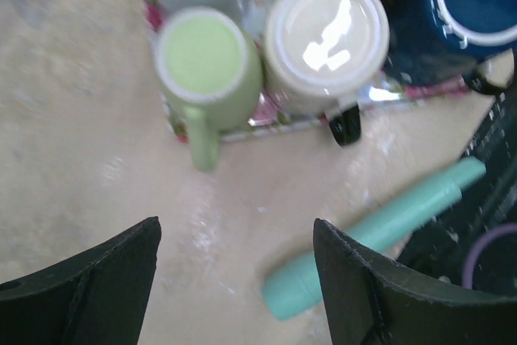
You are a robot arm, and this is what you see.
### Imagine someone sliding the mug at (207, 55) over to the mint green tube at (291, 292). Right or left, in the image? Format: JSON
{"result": "right"}

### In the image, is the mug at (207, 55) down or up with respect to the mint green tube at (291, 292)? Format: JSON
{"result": "up"}

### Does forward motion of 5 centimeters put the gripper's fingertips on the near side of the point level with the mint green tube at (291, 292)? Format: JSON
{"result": false}

